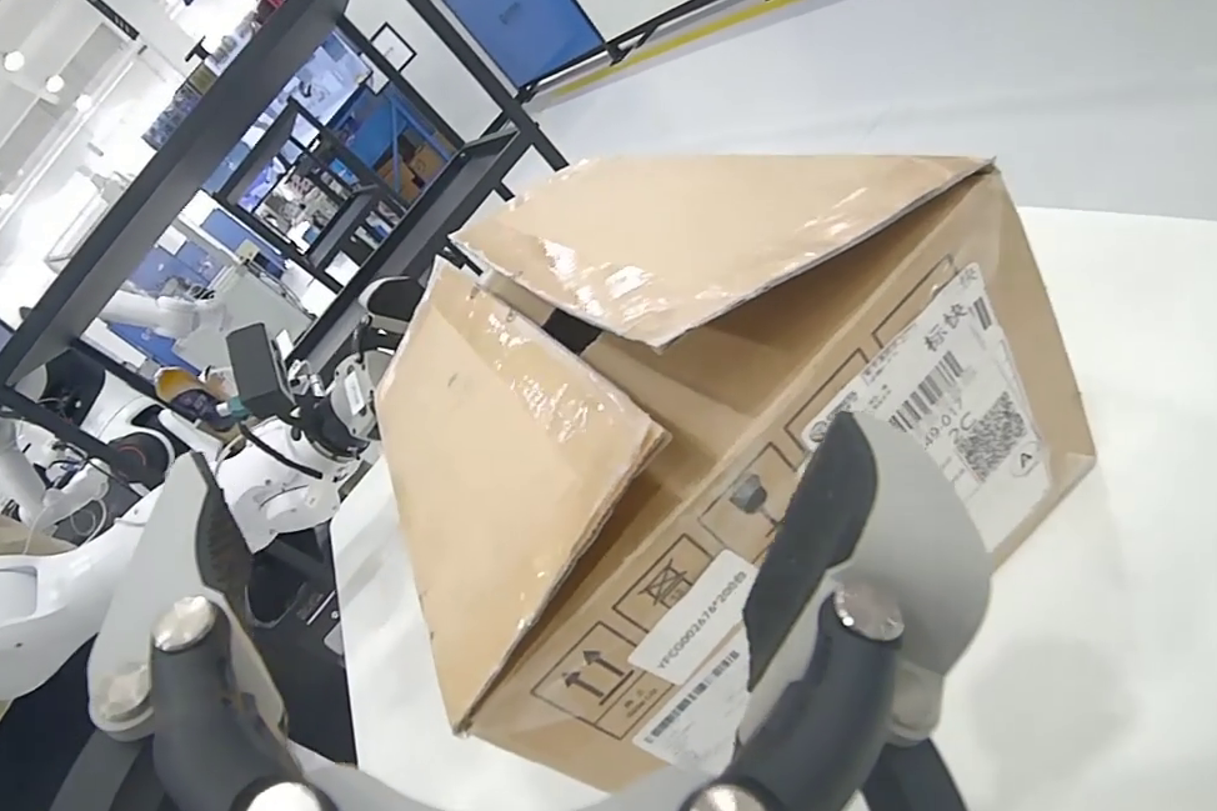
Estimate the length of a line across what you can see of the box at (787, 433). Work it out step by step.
True size ≈ 27.1 cm
Opposite edges: (403, 526), (1069, 366)
Apparent size = √((1069 - 403)² + (526 - 366)²) = 685 px
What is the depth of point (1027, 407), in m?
0.22
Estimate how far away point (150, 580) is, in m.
0.09
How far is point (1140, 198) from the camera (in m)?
0.96
